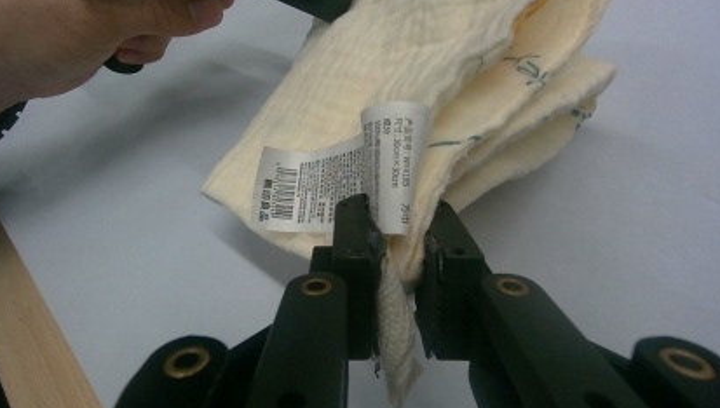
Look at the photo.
Euclidean distance the surface at <311, 110> to the surface at <213, 318> - 10.6 centimeters
real distance the surface at <391, 129> to the surface at <602, 103> - 14.2 centimeters
the surface at <311, 110> z-depth - 16.3 centimeters
